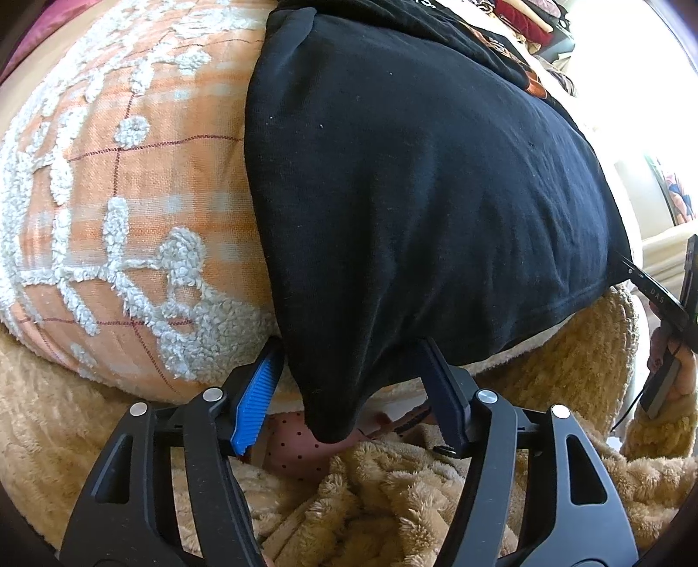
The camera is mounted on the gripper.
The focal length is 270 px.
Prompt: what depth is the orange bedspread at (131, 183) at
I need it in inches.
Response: Roughly 3.0 inches.

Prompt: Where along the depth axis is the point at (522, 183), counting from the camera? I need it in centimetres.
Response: Its depth is about 13.2 centimetres.

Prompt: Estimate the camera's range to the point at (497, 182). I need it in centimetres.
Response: Somewhere near 12.2 centimetres.

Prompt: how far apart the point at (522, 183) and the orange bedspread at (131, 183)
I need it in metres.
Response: 0.203 metres or so.

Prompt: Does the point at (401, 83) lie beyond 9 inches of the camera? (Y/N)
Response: N

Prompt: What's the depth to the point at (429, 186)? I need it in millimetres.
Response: The camera is 104 millimetres from the point at (429, 186).

